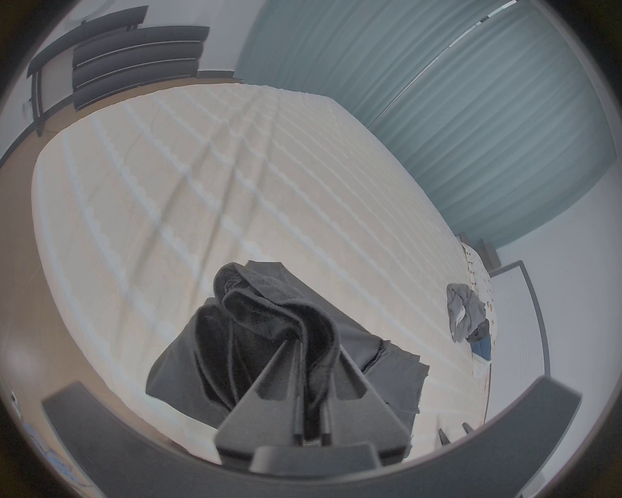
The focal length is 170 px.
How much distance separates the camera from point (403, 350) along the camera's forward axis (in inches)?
10.52

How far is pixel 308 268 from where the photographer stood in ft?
0.85

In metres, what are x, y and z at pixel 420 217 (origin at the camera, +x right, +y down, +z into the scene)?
(0.505, -0.145, 0.680)

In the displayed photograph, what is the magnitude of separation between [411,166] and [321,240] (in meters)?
1.42

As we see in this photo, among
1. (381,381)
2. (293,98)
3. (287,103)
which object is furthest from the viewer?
(293,98)

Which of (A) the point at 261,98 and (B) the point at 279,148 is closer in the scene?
(B) the point at 279,148

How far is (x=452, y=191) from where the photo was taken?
113.9 centimetres

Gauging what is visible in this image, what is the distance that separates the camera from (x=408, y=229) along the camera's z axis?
531 millimetres

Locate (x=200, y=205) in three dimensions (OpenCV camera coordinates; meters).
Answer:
(-0.151, -0.059, 0.202)

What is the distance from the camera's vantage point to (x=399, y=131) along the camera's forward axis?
1079 mm

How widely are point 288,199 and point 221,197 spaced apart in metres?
0.12

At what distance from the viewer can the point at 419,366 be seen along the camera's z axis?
0.27 metres

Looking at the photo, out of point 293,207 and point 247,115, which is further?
point 247,115

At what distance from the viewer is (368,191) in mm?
483

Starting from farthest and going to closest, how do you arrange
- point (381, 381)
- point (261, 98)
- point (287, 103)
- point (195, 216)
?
point (287, 103) → point (261, 98) → point (381, 381) → point (195, 216)

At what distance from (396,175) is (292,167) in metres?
0.67

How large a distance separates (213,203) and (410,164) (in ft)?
5.07

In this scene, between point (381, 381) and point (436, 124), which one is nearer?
point (381, 381)

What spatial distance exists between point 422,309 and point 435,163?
1332mm

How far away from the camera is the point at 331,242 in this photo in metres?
0.31

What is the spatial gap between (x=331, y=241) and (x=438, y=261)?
0.58 meters

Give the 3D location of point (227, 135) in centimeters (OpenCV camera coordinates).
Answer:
(-16.6, -22.8, 27.6)

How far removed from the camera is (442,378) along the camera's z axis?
0.33 metres
